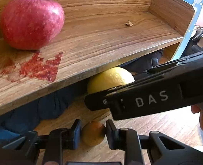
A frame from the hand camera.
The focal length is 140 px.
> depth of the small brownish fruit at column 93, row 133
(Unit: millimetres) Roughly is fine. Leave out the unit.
133
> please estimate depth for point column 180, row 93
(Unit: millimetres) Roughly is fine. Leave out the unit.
73
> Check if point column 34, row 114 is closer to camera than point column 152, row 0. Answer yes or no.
Yes
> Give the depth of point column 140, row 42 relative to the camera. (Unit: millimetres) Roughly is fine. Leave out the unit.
191
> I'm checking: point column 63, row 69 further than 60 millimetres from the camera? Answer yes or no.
Yes
